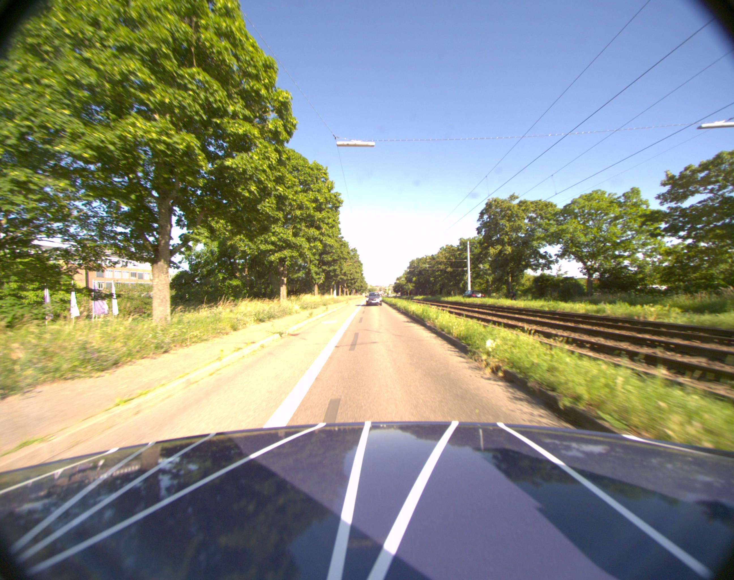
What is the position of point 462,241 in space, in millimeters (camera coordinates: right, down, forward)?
(18846, -10224, 51908)

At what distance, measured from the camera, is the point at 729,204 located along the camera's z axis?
16557mm

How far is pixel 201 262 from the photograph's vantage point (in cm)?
2158

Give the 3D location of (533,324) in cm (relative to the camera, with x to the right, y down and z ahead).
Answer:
(622, 120, 971)

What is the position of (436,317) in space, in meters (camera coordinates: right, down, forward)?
(2.69, 0.96, 10.18)

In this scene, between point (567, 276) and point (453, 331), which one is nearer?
point (453, 331)

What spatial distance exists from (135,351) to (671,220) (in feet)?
101

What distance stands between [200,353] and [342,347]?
3.81 metres

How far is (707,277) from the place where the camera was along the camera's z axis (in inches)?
783

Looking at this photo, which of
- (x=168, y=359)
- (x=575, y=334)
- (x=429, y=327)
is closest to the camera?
(x=168, y=359)

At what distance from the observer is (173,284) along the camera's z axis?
69.1 meters

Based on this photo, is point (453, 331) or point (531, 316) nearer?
point (453, 331)

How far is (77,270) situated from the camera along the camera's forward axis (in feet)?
38.6

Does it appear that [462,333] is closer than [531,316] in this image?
Yes

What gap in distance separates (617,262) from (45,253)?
43.8 m

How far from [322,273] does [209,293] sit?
13.0 metres

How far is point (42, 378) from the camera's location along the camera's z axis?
4.26m

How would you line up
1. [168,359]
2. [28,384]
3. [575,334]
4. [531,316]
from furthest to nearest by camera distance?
[531,316]
[575,334]
[168,359]
[28,384]

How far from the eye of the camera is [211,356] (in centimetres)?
659

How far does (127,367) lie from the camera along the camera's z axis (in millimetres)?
5551

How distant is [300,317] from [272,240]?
16.7 ft

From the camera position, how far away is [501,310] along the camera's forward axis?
1801 centimetres

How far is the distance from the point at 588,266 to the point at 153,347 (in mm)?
35912
